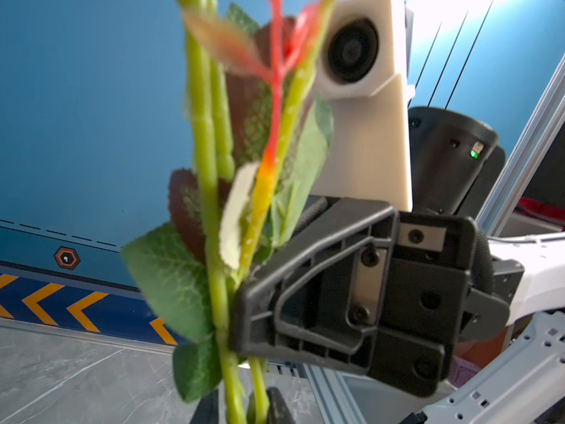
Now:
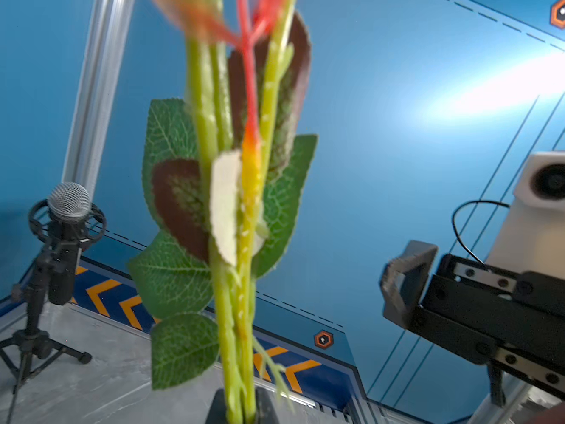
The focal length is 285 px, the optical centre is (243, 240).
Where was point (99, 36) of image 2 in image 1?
out of view
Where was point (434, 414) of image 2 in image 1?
hidden
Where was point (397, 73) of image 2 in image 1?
out of view
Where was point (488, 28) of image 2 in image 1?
out of view
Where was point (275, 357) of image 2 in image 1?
hidden
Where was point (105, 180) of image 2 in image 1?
out of view
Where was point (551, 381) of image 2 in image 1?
moved
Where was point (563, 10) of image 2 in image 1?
out of view
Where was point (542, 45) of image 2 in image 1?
out of view
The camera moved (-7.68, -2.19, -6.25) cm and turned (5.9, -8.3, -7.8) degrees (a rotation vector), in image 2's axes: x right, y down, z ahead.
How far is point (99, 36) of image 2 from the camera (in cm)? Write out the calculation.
Match in image 1: out of view, so can't triangulate
Estimated depth ≈ 51.0 cm
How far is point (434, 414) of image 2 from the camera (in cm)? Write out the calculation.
Match in image 1: hidden, so can't triangulate
Estimated depth ≈ 67.1 cm
